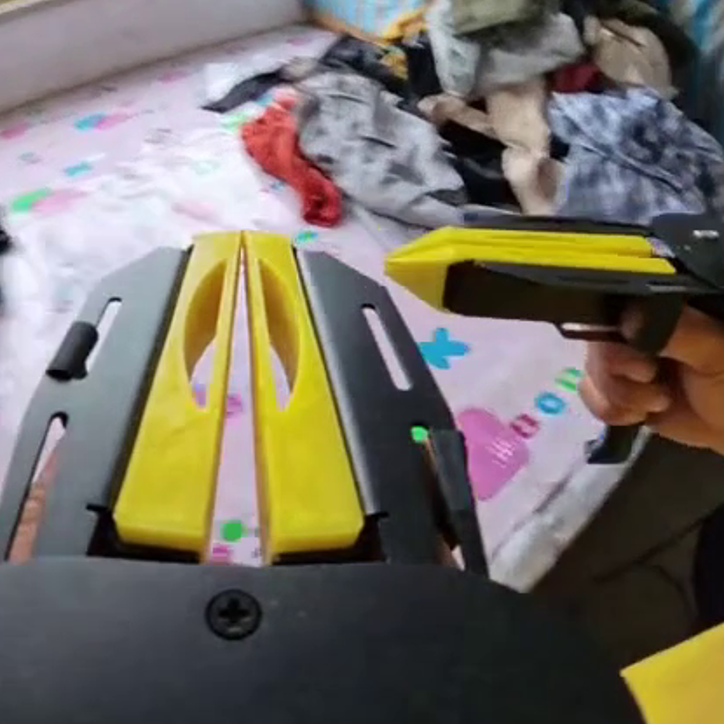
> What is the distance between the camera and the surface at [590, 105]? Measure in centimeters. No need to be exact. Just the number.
94
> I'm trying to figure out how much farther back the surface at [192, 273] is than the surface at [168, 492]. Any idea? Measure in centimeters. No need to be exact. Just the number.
3
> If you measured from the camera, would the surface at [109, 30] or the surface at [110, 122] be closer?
surface at [110, 122]
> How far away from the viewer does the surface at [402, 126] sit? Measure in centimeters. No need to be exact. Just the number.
105
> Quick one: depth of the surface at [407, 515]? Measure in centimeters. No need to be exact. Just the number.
7
